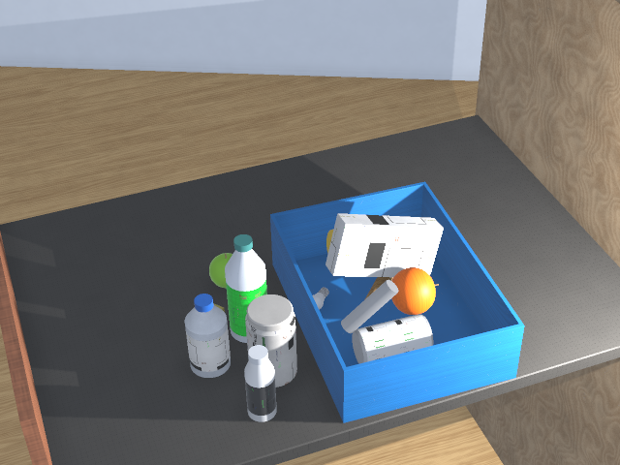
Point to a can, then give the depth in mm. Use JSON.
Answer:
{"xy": [391, 338], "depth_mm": 1664}

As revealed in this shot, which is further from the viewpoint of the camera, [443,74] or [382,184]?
[443,74]

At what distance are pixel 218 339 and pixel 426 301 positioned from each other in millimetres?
346

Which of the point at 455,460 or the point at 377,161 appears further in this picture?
the point at 455,460

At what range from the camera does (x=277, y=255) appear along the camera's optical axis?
184.2 cm

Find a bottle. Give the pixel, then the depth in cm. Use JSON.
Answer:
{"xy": [243, 284], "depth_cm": 166.3}

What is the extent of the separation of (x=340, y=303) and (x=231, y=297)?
22.1 cm

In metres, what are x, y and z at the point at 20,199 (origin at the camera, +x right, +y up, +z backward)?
(-0.999, 0.115, -3.529)

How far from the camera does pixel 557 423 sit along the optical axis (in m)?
2.28

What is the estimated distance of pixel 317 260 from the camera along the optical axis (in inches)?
75.16

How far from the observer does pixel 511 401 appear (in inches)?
97.73

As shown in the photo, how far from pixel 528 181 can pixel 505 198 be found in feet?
0.25

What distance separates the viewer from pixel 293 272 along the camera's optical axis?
174.2 centimetres

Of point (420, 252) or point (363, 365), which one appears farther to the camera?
point (420, 252)

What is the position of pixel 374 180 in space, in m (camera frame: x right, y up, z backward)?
(0.133, 0.107, -2.103)

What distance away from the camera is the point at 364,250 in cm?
169.5

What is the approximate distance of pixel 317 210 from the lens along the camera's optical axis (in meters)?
1.85

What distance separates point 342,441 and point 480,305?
0.34 meters

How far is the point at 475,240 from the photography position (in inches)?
76.76
